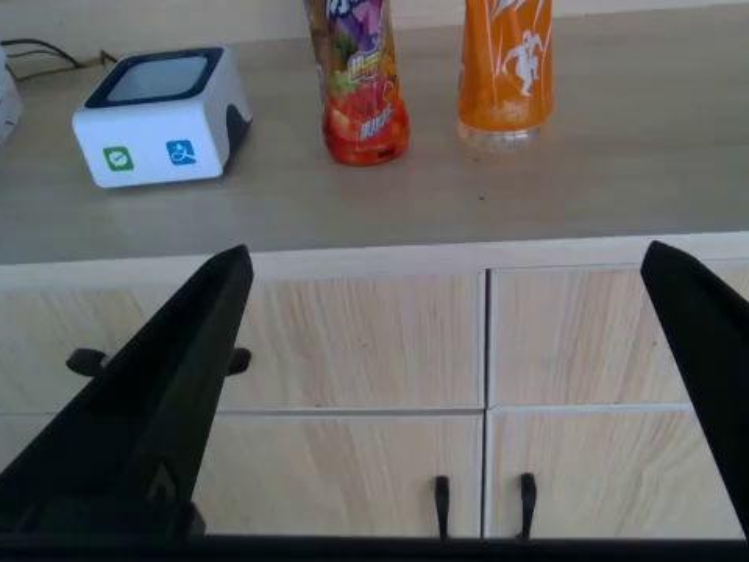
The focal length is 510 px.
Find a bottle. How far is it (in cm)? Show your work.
Location: (506, 77)
Endpoints: (462, 75), (551, 75)
Size in the image = 551 - 462 = 89 px
True size ≈ 5.9 cm
Distance from the camera = focal length × true size / size in the image = 510 × 5.9 / 89 = 33.8 cm
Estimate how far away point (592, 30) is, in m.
0.569
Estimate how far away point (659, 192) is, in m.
0.310
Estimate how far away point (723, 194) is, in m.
0.304
